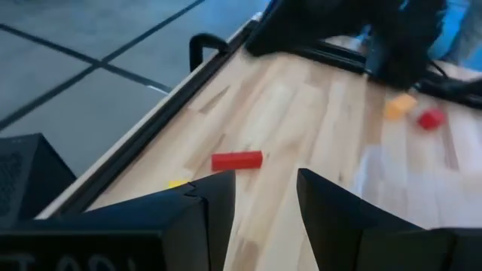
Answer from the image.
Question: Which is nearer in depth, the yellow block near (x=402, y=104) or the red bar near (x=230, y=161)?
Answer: red bar

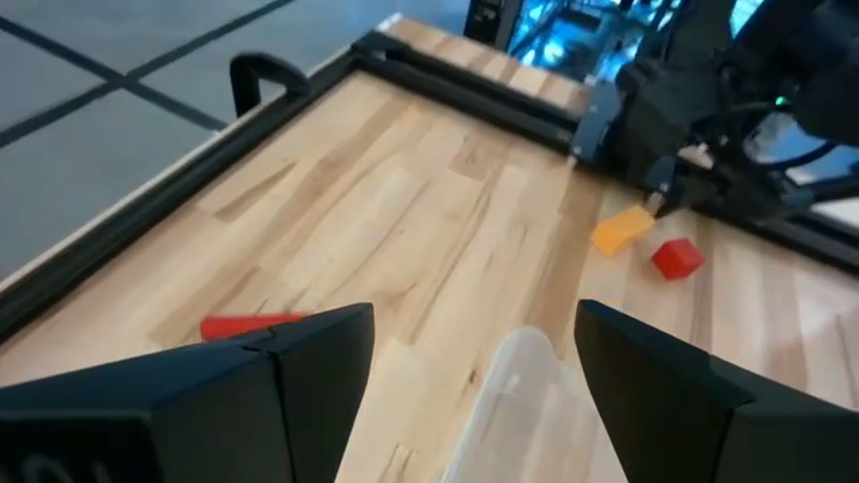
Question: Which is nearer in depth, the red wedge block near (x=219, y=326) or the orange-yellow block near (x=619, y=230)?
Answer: red wedge block

